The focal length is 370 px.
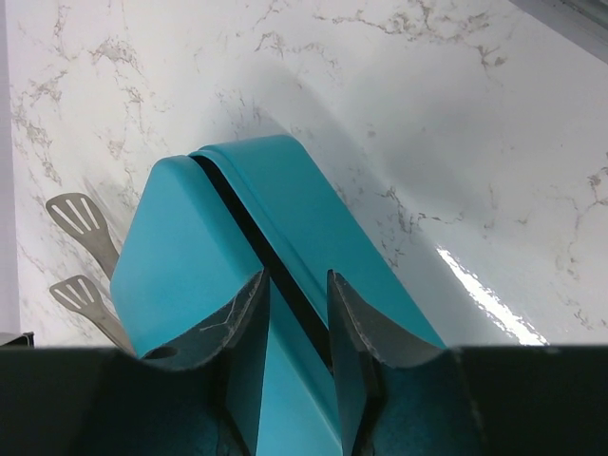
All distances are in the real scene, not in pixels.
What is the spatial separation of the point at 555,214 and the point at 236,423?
14.0 centimetres

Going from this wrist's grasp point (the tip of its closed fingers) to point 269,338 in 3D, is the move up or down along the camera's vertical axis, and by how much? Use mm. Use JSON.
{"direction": "down", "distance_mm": 24}

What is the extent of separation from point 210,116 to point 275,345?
0.537 feet

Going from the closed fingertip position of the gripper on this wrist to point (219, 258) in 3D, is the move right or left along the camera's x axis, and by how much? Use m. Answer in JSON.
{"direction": "left", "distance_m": 0.033}

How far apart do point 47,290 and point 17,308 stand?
0.845 ft

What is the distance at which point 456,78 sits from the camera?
0.497 feet

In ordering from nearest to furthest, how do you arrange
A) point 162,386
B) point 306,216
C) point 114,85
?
point 162,386
point 306,216
point 114,85

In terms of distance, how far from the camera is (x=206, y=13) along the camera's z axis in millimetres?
224

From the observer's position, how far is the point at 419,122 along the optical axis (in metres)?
0.17

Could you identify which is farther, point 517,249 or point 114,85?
point 114,85

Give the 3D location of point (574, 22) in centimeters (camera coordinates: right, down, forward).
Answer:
(9.4, -7.1, 12.7)

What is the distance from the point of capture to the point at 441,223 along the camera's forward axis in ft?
0.57

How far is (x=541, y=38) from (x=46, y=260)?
65.0 cm

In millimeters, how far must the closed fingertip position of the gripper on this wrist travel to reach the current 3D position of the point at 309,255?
23

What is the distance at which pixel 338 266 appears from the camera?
0.17 m

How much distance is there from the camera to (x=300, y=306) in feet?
0.51

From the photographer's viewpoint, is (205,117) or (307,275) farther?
(205,117)

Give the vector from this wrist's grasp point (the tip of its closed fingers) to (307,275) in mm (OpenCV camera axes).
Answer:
(4, 0, 15)

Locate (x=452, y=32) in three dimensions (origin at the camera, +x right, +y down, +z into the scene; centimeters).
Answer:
(6.0, -7.9, 14.7)

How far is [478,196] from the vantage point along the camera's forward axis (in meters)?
0.16

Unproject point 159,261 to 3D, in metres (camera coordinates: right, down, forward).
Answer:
(-0.079, 0.018, 0.205)

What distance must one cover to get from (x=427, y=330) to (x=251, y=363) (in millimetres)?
123

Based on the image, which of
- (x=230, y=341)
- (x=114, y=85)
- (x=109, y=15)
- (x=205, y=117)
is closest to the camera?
(x=230, y=341)

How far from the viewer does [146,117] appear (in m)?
0.29

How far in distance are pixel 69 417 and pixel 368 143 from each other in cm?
17.2

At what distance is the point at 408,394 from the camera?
4.7 centimetres

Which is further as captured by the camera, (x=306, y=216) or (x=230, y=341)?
(x=306, y=216)
